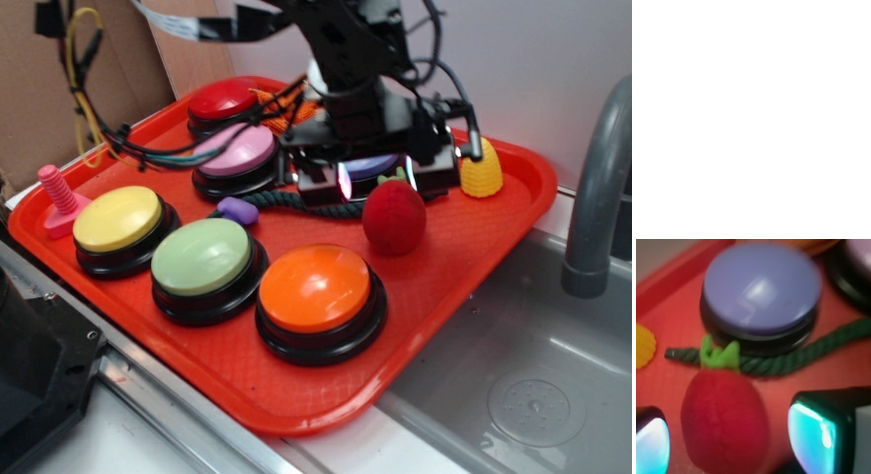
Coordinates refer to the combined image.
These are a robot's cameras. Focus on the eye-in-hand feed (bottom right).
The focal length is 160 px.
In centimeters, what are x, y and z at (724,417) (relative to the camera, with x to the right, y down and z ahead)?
(-1.1, 2.4, 6.2)

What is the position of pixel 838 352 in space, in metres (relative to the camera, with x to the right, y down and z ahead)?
(0.059, -0.003, 0.117)

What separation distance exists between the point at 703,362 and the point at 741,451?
0.044m

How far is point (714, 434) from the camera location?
6.1cm

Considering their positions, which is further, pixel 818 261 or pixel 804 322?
pixel 818 261

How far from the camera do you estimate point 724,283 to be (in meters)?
0.093

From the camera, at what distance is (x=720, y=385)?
0.067 meters

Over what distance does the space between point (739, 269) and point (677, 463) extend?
0.124 m

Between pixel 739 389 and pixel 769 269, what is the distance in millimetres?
72

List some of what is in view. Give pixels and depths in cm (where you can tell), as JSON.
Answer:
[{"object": "green rope", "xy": [797, 359]}, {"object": "purple-blue button", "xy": [762, 288], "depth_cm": 9.2}, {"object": "ball", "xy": [724, 417], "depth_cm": 6.2}]

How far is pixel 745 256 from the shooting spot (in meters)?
0.099

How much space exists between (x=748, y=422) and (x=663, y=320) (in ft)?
0.347

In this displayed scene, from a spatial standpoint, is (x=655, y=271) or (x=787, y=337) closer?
(x=787, y=337)

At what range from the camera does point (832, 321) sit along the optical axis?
0.127 meters

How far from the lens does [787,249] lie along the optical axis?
0.105m

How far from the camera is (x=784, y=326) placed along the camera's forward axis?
0.092 meters

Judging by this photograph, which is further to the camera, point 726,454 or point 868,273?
point 868,273

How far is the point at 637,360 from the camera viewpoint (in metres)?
0.098
